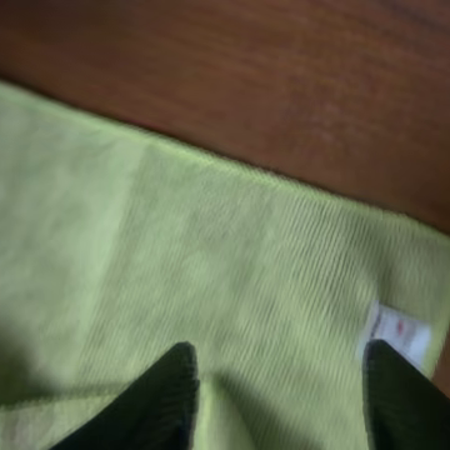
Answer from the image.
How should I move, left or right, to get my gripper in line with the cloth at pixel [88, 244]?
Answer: left
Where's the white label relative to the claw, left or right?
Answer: right
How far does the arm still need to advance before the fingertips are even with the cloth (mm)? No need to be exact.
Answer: 94
